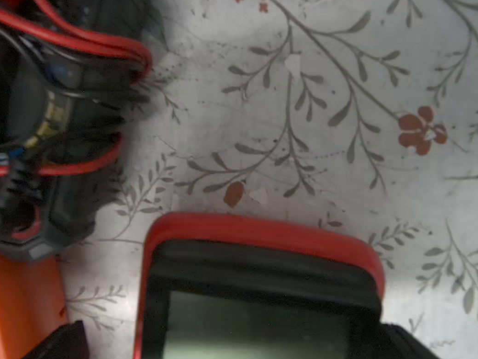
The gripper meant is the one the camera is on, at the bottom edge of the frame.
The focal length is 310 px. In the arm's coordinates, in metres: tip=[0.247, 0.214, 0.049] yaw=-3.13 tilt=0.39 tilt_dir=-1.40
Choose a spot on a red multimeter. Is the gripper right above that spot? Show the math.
Red multimeter: at (254, 353)
Going straight down, the gripper lands at: (237, 323)
Gap right in the image ≈ 0.006 m
Gap up in the image ≈ -0.010 m
Image right, in the arm's axes = (cos(yaw), sin(yaw)) = (cos(-3.13), sin(-3.13)) = (-1.000, -0.012)
Image up, in the arm's axes = (-sin(yaw), cos(yaw)) = (0.012, -1.000)
Move = gap right × image right + gap up × image up = 0.006 × (-1.000, -0.012) + (-0.010) × (0.012, -1.000) = (-0.006, 0.010) m
Goal = tip + move = (0.247, 0.214) + (-0.006, 0.010) = (0.241, 0.224) m
Distance to move = √((-0.006)² + 0.010²) = 0.012 m
Lined up (within 0.02 m)? 0.012 < 0.02, so yes
